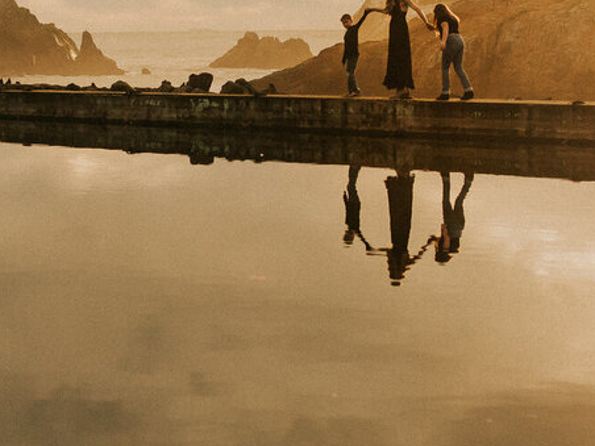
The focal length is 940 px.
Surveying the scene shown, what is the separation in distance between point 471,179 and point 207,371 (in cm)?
927

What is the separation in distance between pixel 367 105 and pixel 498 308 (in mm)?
13769

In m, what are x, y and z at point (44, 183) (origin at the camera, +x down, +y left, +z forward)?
(-0.61, 3.89, 14.60)

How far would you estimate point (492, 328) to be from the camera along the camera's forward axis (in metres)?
6.63

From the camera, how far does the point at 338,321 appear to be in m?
6.88

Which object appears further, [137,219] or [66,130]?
[66,130]

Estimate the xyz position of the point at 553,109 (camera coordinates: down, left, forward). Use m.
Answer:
(-2.27, -5.14, 18.53)

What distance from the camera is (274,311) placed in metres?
7.21

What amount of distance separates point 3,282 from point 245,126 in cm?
1456

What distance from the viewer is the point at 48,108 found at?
1004 inches

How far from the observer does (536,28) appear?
32.5 meters

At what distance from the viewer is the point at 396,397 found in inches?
207

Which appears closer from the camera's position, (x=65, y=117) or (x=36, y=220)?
(x=36, y=220)

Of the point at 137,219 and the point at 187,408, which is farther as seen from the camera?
the point at 137,219

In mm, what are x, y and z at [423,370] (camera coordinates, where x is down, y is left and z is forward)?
(904, -775, 5729)

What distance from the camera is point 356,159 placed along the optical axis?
55.7 ft

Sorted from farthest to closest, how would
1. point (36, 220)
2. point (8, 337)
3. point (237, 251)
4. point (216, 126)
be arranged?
point (216, 126), point (36, 220), point (237, 251), point (8, 337)

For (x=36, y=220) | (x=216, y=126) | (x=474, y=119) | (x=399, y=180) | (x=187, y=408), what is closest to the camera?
(x=187, y=408)

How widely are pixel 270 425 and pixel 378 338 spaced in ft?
5.48

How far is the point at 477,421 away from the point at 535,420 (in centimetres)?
31

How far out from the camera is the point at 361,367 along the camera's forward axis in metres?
5.81

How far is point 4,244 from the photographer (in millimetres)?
9953

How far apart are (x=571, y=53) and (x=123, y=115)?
1584 cm
